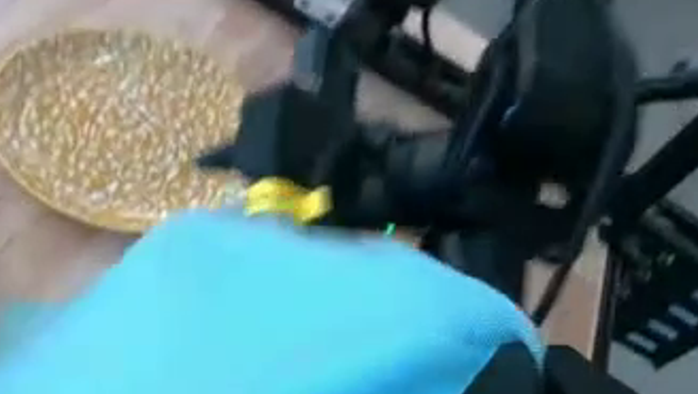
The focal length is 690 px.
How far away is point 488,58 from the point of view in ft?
1.012

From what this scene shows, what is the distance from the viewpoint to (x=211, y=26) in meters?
0.742

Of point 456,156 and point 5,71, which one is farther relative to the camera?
point 5,71

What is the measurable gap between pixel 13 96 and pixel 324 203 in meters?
0.350

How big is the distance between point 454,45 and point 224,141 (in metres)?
0.341

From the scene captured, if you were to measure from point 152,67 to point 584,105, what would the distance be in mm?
473

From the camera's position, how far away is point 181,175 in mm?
616

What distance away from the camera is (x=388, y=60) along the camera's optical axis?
799mm

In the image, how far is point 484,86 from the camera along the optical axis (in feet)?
1.009

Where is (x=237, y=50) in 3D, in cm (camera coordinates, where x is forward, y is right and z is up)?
(73.6, -10.8, 14.6)

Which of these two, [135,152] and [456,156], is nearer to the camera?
[456,156]

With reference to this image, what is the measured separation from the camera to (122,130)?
62.1 cm

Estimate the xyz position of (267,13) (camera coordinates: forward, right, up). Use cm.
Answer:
(78.4, -8.3, 19.5)

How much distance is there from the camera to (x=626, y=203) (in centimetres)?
78.0

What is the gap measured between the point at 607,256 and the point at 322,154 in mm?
522

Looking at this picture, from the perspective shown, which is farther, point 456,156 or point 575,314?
point 575,314

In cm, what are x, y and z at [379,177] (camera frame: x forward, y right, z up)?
(36.6, 1.7, 1.0)

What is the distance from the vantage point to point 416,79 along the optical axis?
31.09 inches

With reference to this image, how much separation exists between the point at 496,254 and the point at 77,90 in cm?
44.6

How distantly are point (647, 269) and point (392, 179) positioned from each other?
0.588m

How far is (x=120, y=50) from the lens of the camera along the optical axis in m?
0.665
